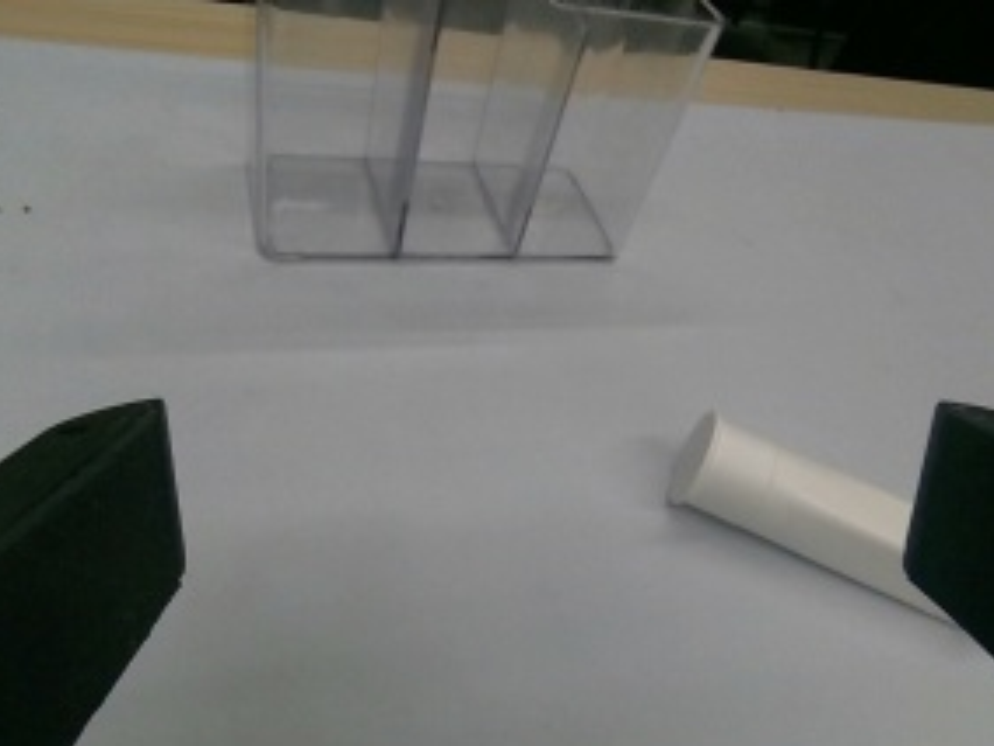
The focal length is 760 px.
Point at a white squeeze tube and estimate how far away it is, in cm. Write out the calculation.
Location: (785, 499)
Edges: (805, 560), (843, 473)
Apparent size = sqrt((843 - 805)**2 + (560 - 473)**2) = 95 px
Actual size ~ 2.5 cm
Distance = focal length * actual size / apparent size = 760 * 2.5 / 95 = 20.0 cm
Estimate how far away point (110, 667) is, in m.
0.077
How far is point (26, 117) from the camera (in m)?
0.255
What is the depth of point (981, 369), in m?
0.289
